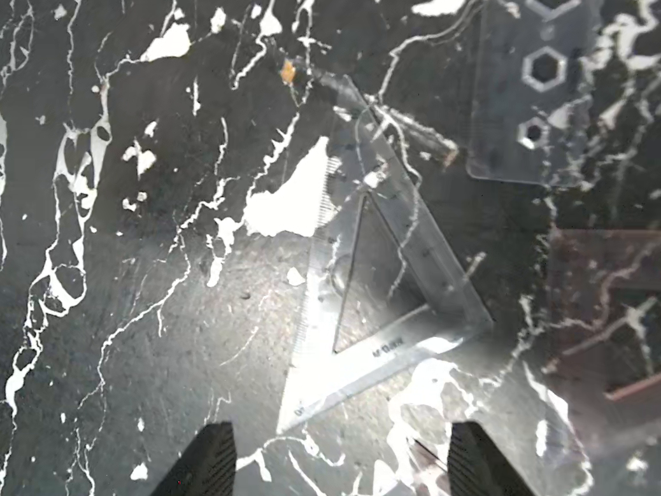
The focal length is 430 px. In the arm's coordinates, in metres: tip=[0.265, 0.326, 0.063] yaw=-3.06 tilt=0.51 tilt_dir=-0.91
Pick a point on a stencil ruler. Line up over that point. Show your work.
Stencil ruler: pixel (391, 310)
Where the gripper would land: (391, 353)
Offset right in the picture ≈ 0.000 m
Offset up in the picture ≈ 0.013 m
Picture right, in the arm's axes = (cos(yaw), sin(yaw)) = (cos(-3.06), sin(-3.06)) = (-0.997, -0.082)
Picture up, in the arm's axes = (-sin(yaw), cos(yaw)) = (0.082, -0.997)
Move = offset right · picture right + offset up · picture up = 0.000 · (-0.997, -0.082) + 0.013 · (0.082, -0.997) = (0.001, -0.013) m
Target = tip + move = (0.265, 0.326) + (0.001, -0.013) = (0.266, 0.313) m
Distance to move = √(0.001² + (-0.013)²) = 0.013 m
Already lined up (within 0.02 m)? 0.013 < 0.02, so yes
